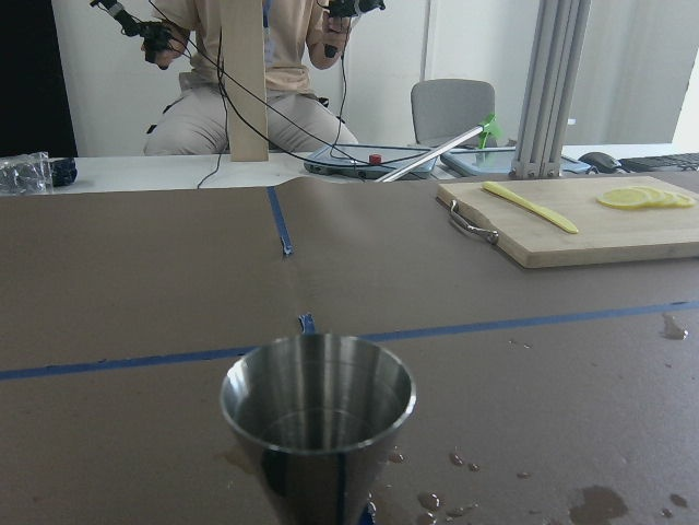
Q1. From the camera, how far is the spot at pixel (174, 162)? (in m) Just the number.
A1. 1.257

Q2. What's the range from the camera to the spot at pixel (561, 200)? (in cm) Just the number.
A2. 61.3

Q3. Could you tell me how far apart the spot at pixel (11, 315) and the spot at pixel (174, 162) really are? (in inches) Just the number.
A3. 37.2

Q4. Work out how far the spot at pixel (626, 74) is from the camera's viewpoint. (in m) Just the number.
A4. 2.462

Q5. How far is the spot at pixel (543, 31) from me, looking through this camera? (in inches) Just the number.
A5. 26.6

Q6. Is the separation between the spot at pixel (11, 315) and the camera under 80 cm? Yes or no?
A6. Yes

